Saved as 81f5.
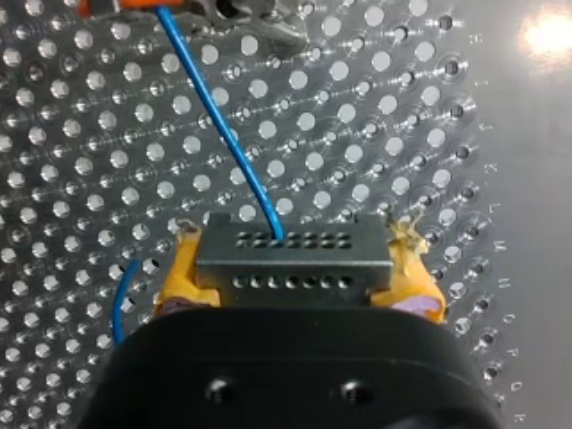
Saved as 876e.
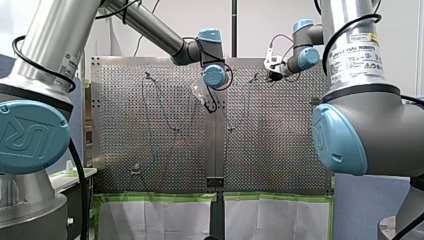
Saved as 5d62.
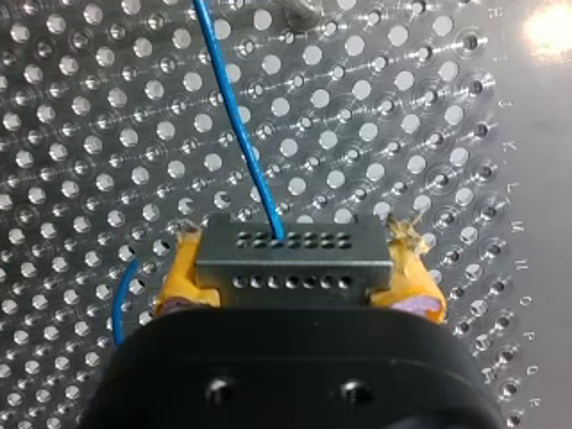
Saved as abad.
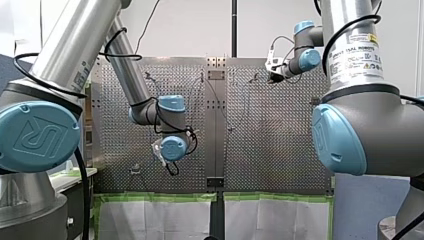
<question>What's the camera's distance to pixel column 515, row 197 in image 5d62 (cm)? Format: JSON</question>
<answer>{"result_cm": 26.2}</answer>
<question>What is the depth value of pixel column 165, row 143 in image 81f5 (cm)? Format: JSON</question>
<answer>{"result_cm": 27.9}</answer>
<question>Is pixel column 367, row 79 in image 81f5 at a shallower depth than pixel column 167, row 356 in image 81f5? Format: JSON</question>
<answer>{"result": false}</answer>
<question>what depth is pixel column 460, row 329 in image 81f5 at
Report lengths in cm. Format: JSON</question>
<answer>{"result_cm": 28.5}</answer>
